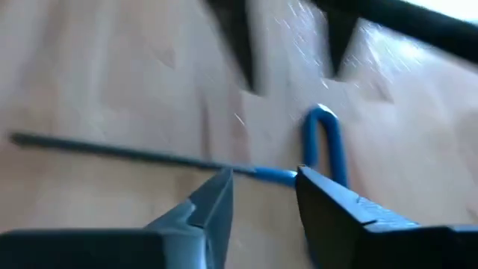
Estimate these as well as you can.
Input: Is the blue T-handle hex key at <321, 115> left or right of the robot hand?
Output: From what I can see, right.
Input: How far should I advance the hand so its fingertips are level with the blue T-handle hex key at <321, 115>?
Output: Around 2.8 inches forward.
